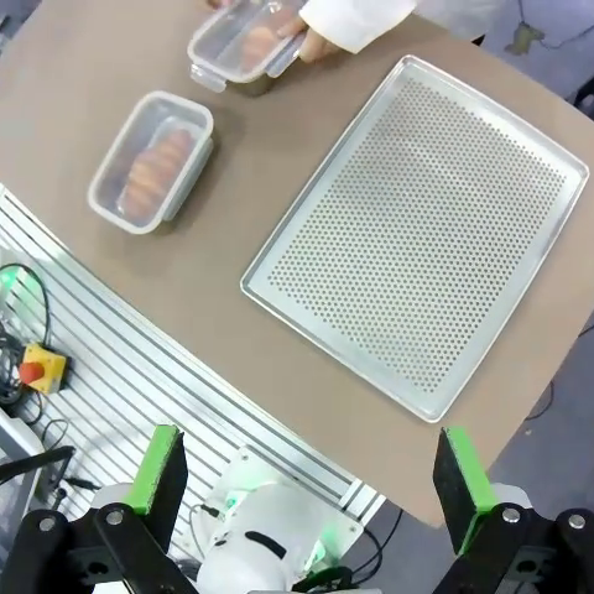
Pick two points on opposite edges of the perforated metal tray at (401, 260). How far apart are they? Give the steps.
True size ≈ 31.0 cm
Edge pixels: (321, 165), (518, 300)
Size in the image = √((518 − 321)² + (300 − 165)²) = 239 px
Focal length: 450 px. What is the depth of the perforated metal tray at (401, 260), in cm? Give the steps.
Distance = focal length × true size ÷ size in the image = 450 × 31.0 ÷ 239 = 58.4 cm
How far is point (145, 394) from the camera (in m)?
0.748
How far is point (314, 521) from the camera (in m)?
0.656
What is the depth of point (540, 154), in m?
0.534
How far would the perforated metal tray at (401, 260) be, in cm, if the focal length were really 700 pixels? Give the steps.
Distance = focal length × true size ÷ size in the image = 700 × 31.0 ÷ 239 = 90.8 cm
